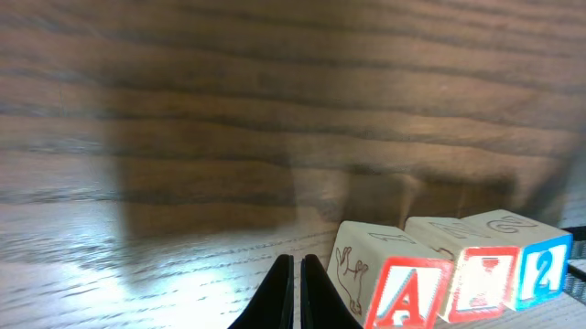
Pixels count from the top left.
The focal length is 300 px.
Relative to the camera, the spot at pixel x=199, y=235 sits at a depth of 10.2 cm.
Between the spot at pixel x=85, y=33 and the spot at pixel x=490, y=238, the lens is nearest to the spot at pixel x=85, y=33.
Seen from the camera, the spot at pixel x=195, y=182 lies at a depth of 9.8 cm.
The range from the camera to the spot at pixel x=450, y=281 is 10.6 cm.
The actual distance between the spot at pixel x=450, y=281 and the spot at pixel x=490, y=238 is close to 2.8 cm.
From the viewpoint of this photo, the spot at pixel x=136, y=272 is 9.8 cm away.
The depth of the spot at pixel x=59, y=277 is 9.1 cm.
